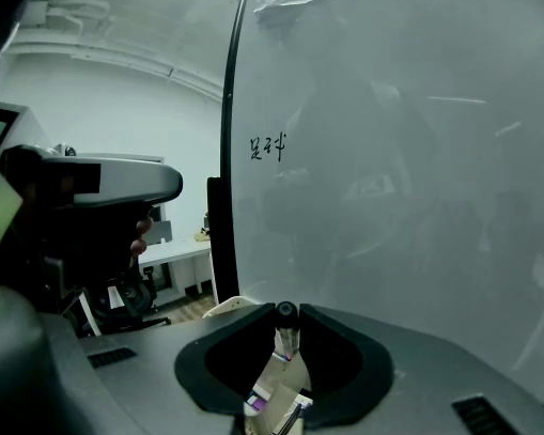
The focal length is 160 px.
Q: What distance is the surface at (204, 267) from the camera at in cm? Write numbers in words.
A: two hundred twenty centimetres
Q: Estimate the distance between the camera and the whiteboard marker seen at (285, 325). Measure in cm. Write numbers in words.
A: nine centimetres
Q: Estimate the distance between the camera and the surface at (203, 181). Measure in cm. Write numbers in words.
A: two hundred thirty-one centimetres
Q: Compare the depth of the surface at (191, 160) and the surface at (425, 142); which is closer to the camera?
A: the surface at (425, 142)
